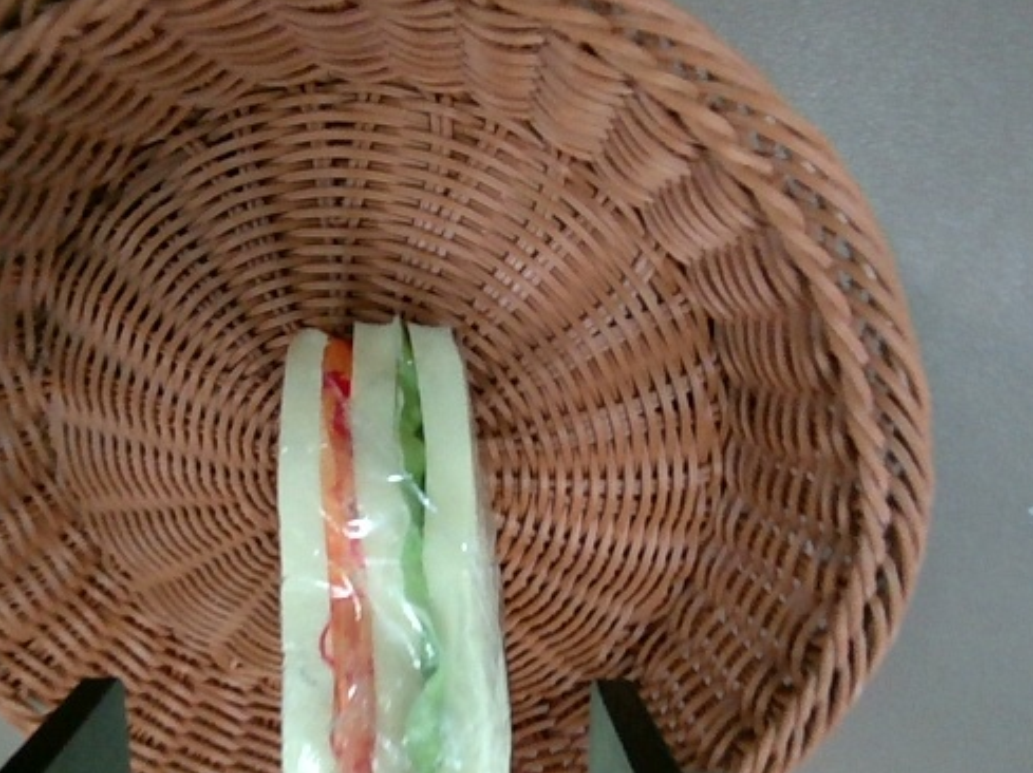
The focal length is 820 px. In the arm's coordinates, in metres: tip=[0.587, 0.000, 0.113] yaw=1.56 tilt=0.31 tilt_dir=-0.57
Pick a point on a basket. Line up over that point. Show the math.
Basket: pixel (125, 336)
Going straight down, the gripper lands at: (395, 598)
Gap right in the image ≈ -0.095 m
Gap up in the image ≈ 0.040 m
Image right, in the arm's axes = (cos(yaw), sin(yaw)) = (cos(1.56), sin(1.56)) = (0.011, 1.000)
Image up, in the arm's axes = (-sin(yaw), cos(yaw)) = (-1.000, 0.011)
Move = gap right * image right + gap up * image up = -0.095 * (0.011, 1.000) + 0.040 * (-1.000, 0.011) = (-0.041, -0.095) m
New position = tip + move = (0.587, 0.000) + (-0.041, -0.095) = (0.546, -0.095) m
Length of the move = sqrt((-0.041)^2 + (-0.095)^2) = 0.103 m
Lined up to begin with (within 0.02 m)? 0.103 >= 0.02, so no
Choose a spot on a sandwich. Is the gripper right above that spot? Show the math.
Sandwich: pixel (379, 653)
Going straight down, the gripper lands at: (395, 598)
Gap right in the image ≈ -0.003 m
Gap up in the image ≈ -0.011 m
Image right, in the arm's axes = (cos(yaw), sin(yaw)) = (cos(1.56), sin(1.56)) = (0.011, 1.000)
Image up, in the arm's axes = (-sin(yaw), cos(yaw)) = (-1.000, 0.011)
Move = gap right * image right + gap up * image up = -0.003 * (0.011, 1.000) + (-0.011) * (-1.000, 0.011) = (0.011, -0.003) m
New position = tip + move = (0.587, 0.000) + (0.011, -0.003) = (0.598, -0.003) m
Length of the move = sqrt(0.011^2 + (-0.003)^2) = 0.011 m
Lined up (within 0.02 m)? 0.011 < 0.02, so yes
